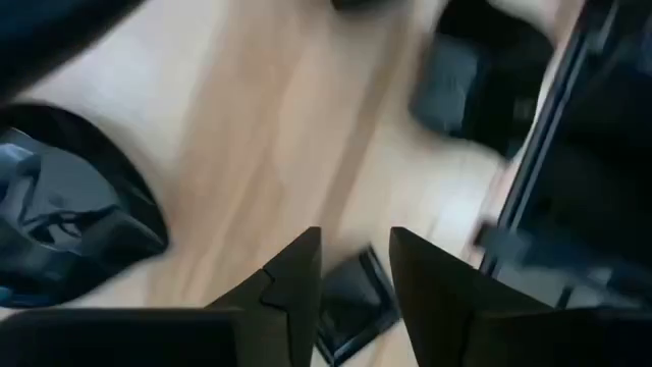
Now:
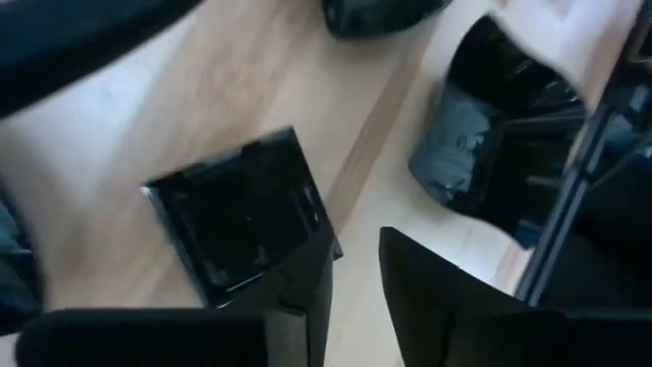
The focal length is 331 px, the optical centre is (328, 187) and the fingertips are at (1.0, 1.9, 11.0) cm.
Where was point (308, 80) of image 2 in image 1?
[320, 51]
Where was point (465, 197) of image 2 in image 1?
[459, 125]
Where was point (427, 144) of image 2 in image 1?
[422, 88]
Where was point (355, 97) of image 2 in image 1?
[358, 60]
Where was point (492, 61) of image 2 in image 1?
[477, 11]
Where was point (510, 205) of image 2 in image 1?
[499, 128]
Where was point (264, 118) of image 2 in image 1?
[287, 90]
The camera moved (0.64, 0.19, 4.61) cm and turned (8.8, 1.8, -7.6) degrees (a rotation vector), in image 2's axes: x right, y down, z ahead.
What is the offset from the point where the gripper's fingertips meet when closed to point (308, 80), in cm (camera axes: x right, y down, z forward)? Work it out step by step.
Same point in image 1: (320, 51)
Lens distortion: small
Without the rotation = (320, 51) rotated by (-8.8, -1.8, 7.6) degrees = (324, 107)
Parallax in y = 107 - 80 = 27 px
Pixels from centre = 107 - 187 = -80 px
Depth = (focal length * move down - pixels from centre * move ahead) / parallax = (331 * 0.19 - (-80) * 4.61) / 27 = (62.89 - (-368.8)) / 27 = 431.69 / 27 = 16.0 cm
Right of the camera = (x - centre x) * depth / focal length = (308 - 328) * 16.0 / 331 = -1.0 cm
Down from the camera = (y - centre y) * depth / focal length = (80 - 187) * 16.0 / 331 = -5.2 cm
Offset = (right, down, depth) - fingertips = (-1.0, -5.2, 16.0) - (1.0, 1.9, 11.0) = (-2.0, -7.1, 5.0) cm
Between the fingers? no
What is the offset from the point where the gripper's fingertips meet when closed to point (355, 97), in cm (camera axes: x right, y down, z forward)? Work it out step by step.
Same point in image 1: (358, 60)
Lens distortion: small
Without the rotation = (358, 60) rotated by (-8.8, -1.8, 7.6) degrees = (359, 120)
Parallax in y = 120 - 97 = 23 px
Pixels from centre = 120 - 187 = -67 px
Depth = (focal length * move down - pixels from centre * move ahead) / parallax = (331 * 0.19 - (-67) * 4.61) / 23 = (62.89 - (-308.87)) / 23 = 371.76 / 23 = 16.2 cm
Right of the camera = (x - centre x) * depth / focal length = (355 - 328) * 16.2 / 331 = 1.3 cm
Down from the camera = (y - centre y) * depth / focal length = (97 - 187) * 16.2 / 331 = -4.4 cm
Offset = (right, down, depth) - fingertips = (1.3, -4.4, 16.2) - (1.0, 1.9, 11.0) = (0.3, -6.3, 5.2) cm
Between the fingers? no
